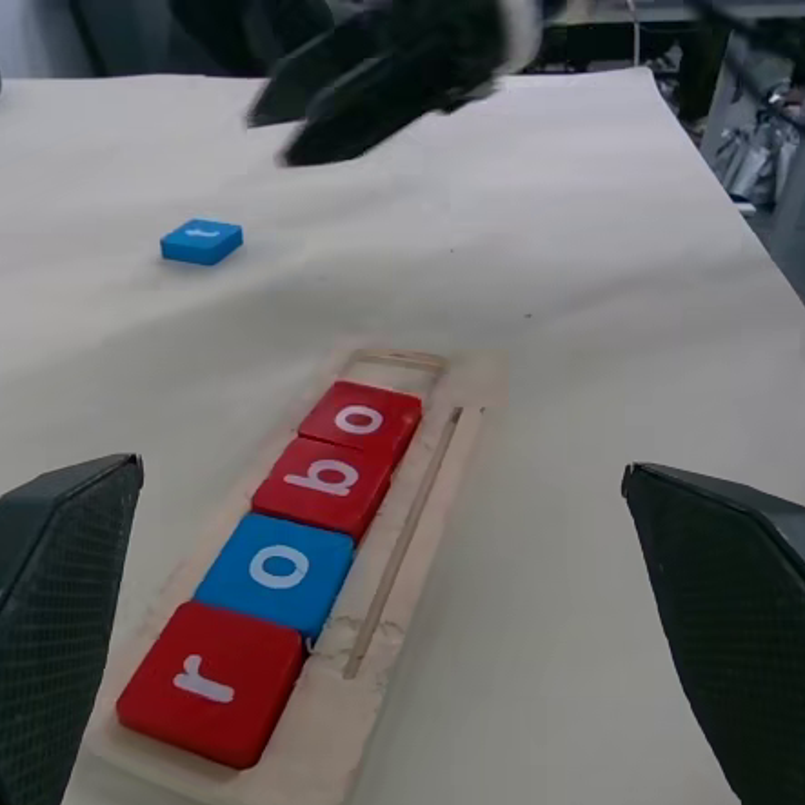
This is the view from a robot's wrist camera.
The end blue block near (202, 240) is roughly 4 centimetres across.
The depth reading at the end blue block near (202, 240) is 36 centimetres.
